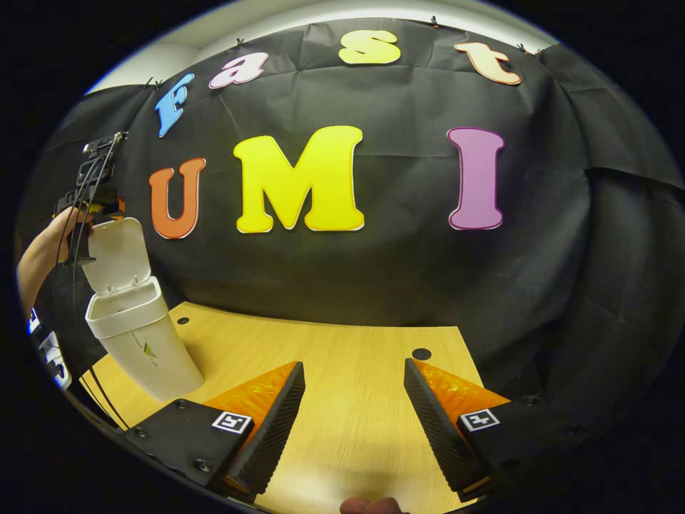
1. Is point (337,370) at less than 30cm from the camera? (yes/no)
no
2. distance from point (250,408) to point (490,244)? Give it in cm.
58cm
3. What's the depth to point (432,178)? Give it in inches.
18in
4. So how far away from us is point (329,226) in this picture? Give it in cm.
53cm
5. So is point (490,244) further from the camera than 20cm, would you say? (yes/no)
yes
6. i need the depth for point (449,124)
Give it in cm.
41cm
